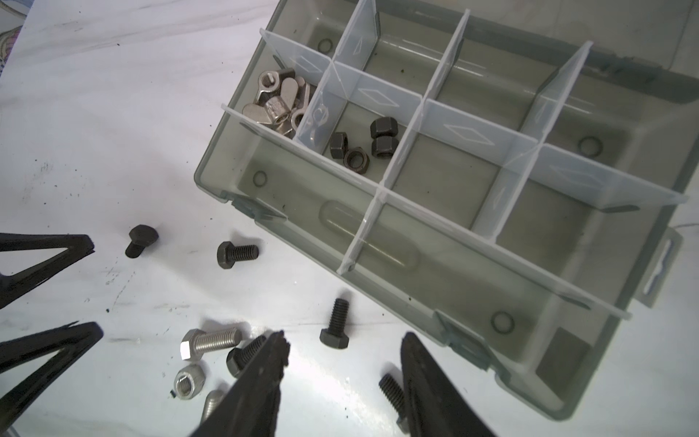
How far past the fingertips, in the pointing direction, is the black screw (cm)? Round it.

About 8 cm along the axis.

